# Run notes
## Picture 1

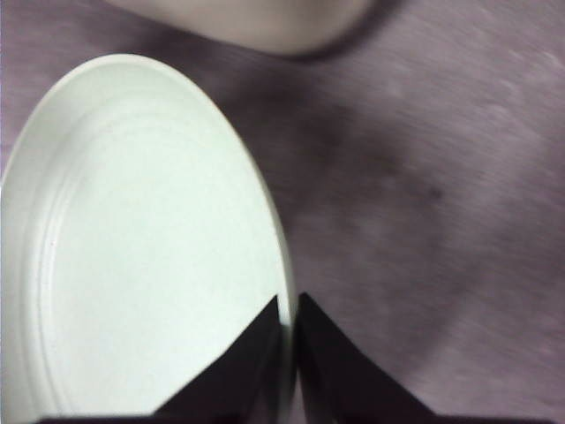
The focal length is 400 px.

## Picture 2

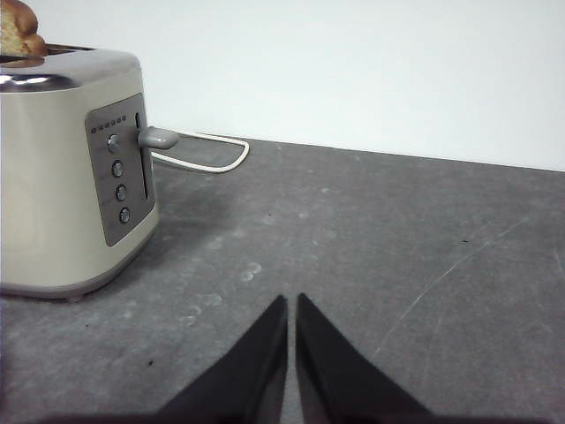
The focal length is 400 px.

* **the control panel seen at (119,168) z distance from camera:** 32.3 centimetres
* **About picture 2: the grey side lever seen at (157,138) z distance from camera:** 33.9 centimetres
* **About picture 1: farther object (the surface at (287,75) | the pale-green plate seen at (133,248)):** the surface at (287,75)
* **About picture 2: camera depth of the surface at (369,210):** 51.7 centimetres
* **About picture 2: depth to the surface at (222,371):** 7.9 centimetres
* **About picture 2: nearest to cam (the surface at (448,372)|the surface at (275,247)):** the surface at (448,372)
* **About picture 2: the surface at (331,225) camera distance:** 47.4 centimetres
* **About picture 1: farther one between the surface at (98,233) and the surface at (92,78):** the surface at (98,233)
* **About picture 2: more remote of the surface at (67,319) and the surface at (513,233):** the surface at (513,233)
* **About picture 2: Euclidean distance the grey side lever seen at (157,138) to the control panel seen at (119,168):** 4.0 centimetres
